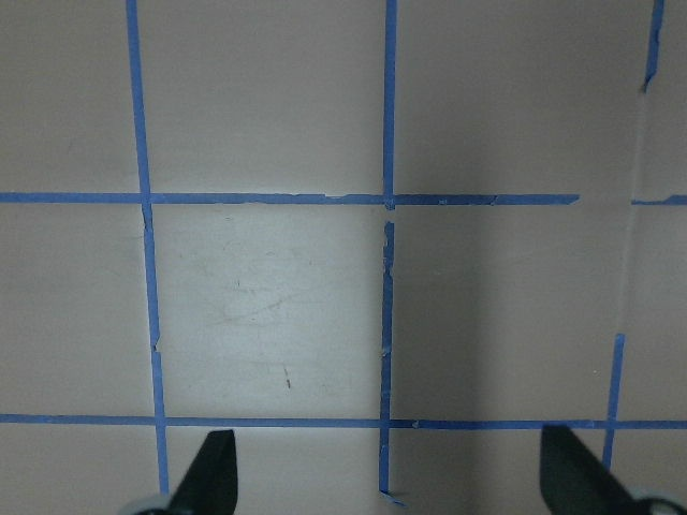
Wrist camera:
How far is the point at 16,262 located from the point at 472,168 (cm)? 46.5cm
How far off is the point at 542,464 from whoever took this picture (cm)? 14.5cm
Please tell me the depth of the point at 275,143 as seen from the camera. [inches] 18.9in
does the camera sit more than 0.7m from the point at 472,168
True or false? false
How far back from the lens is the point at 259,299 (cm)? 50.8cm
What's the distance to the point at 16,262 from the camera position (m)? 0.502m
